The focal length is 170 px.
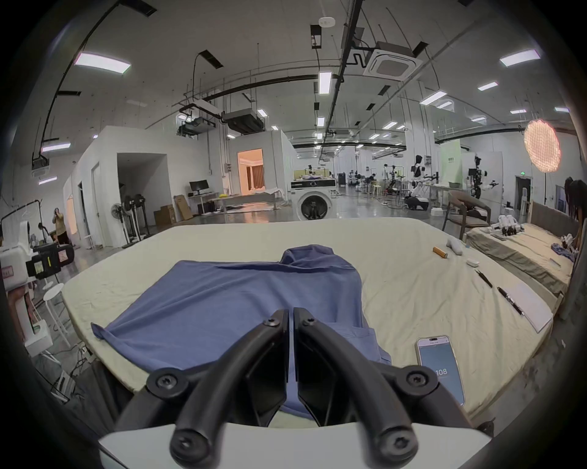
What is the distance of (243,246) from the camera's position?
30.26 inches

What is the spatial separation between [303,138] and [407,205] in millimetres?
6275

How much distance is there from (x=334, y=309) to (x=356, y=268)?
0.208 meters

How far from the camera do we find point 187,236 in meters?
1.019

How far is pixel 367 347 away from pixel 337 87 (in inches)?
225.22

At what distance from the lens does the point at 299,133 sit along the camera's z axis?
26.664 feet

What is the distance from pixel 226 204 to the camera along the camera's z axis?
2.314 metres

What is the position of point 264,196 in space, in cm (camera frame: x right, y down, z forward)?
(-37.1, -49.0, 215.5)

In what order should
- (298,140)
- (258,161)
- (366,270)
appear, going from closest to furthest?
(366,270) < (258,161) < (298,140)

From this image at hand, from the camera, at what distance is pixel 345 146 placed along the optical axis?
746.6cm

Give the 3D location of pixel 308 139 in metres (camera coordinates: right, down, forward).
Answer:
(0.742, -4.963, 8.203)

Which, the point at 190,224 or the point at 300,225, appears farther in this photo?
the point at 190,224

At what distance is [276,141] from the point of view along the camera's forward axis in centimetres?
650.4

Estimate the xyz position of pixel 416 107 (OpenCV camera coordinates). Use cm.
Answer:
(498.4, -518.9, 456.7)

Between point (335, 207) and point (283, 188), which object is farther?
point (283, 188)

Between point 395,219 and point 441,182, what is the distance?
509.6 centimetres

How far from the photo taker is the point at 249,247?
754 millimetres

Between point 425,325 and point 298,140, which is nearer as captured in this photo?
point 425,325

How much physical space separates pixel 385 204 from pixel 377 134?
15.024 feet

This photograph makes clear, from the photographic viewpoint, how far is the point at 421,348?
203 millimetres

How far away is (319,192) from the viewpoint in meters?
2.156

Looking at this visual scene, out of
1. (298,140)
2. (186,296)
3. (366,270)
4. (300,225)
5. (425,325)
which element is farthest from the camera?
(298,140)

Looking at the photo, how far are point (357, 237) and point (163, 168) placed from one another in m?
6.272
